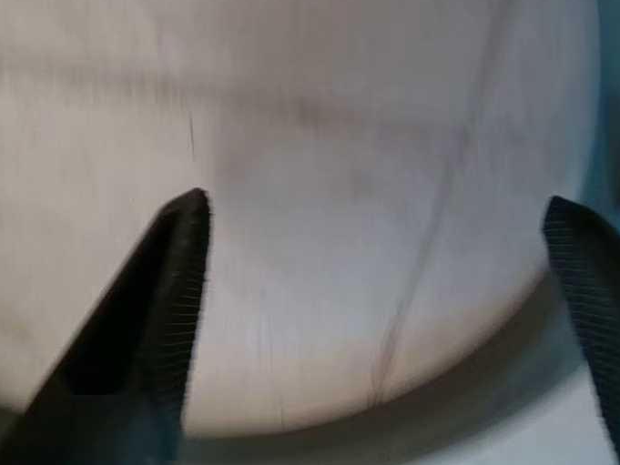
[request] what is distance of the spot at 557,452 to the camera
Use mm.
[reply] That's 209mm.
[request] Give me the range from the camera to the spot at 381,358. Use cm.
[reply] The depth is 17.0cm.
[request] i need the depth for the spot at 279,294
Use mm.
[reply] About 155mm from the camera.
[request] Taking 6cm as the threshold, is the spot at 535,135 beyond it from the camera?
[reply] yes
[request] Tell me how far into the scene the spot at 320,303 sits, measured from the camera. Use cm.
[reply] I'd say 15.7cm.
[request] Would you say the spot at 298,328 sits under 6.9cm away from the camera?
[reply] no
